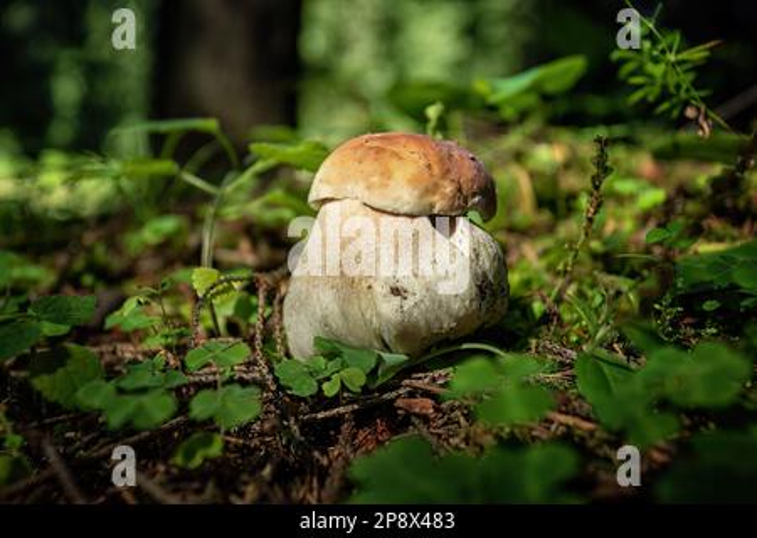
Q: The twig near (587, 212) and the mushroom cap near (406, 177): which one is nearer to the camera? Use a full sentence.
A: Comparing the twig near (587, 212) with the mushroom cap near (406, 177), the nearer to the camera is the mushroom cap.
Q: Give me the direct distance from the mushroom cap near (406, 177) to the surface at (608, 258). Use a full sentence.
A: The surface at (608, 258) lies at a distance from the mushroom cap near (406, 177) of about 15 cm.
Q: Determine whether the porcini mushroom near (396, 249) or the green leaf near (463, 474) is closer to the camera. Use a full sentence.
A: Comparing how far the porcini mushroom near (396, 249) and the green leaf near (463, 474) are from the camera, the nearer is the green leaf.
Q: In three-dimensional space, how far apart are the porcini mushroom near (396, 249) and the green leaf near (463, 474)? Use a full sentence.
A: In the real scene, the porcini mushroom near (396, 249) and the green leaf near (463, 474) are separated by 10 cm, point to point.
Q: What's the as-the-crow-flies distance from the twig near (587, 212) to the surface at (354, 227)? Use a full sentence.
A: The distance from the twig near (587, 212) to the surface at (354, 227) is 10 cm.
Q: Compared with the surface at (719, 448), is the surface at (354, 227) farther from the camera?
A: yes
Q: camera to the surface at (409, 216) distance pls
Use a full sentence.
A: The distance from the camera to the surface at (409, 216) comes out to 29 cm.
